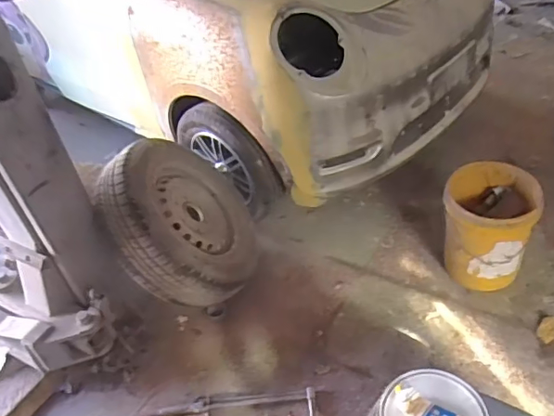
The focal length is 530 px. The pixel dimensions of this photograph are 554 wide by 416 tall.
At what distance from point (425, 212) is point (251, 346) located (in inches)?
37.85

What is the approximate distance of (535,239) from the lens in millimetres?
2019

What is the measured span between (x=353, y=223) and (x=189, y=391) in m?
0.909

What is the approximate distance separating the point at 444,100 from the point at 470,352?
1027 mm

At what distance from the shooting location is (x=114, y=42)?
2405 mm

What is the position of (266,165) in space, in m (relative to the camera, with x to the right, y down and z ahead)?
(-0.038, -0.163, 2.040)

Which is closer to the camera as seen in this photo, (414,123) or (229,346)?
(229,346)

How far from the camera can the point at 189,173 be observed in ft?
6.594

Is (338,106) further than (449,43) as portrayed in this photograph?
No

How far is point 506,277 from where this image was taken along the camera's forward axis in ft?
6.005

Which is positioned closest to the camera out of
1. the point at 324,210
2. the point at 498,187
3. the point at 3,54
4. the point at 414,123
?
the point at 3,54

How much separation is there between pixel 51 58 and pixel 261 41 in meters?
1.403

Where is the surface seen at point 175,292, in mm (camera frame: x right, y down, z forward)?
(-321, 271, 1700)

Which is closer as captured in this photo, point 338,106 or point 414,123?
point 338,106

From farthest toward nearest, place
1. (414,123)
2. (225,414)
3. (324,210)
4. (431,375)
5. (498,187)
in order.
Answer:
(324,210), (414,123), (498,187), (225,414), (431,375)

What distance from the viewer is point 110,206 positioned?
164.8cm

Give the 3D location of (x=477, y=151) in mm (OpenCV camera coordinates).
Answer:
(964, -270, 2484)

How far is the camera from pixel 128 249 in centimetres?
163.7

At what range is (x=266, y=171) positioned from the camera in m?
2.051

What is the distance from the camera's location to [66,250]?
5.573 ft

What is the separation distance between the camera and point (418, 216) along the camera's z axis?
223.7 cm

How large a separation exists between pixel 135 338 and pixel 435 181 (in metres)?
1.378

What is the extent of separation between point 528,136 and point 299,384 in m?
1.720
